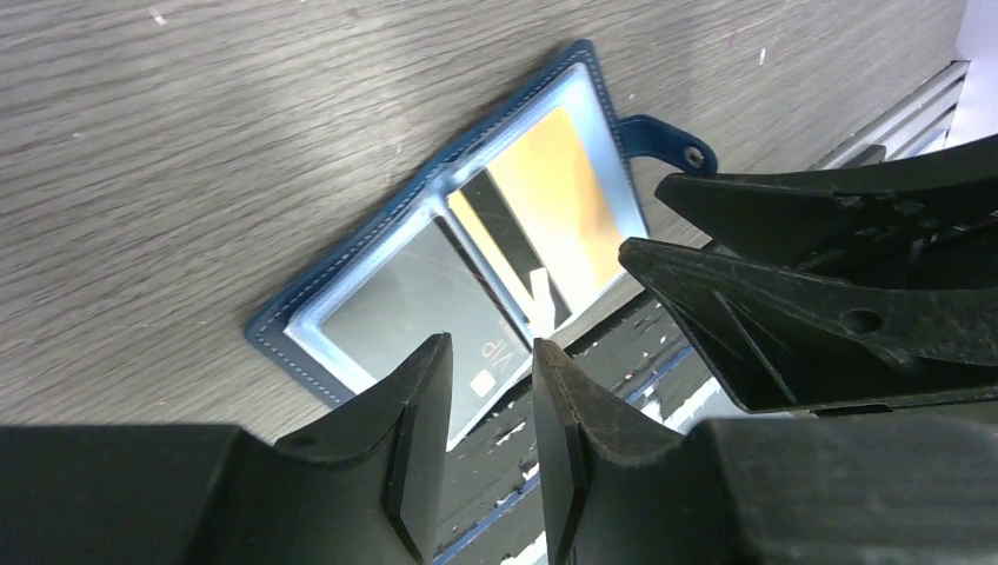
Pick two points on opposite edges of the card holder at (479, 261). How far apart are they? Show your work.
Physical size ≈ 15.2 cm
Opposite edges: (331, 405), (615, 116)
Size in pixels = √((615 - 331)² + (405 - 116)²) = 405 px
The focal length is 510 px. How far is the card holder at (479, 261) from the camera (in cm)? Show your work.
Distance = focal length × physical size / size in pixels = 510 × 15.2 / 405 = 19.1 cm
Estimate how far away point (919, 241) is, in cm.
17.3
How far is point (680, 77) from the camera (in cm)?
24.2
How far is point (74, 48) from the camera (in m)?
0.11
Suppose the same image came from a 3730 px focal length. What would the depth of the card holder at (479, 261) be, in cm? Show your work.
Distance = focal length × physical size / size in pixels = 3730 × 15.2 / 405 = 140.0 cm
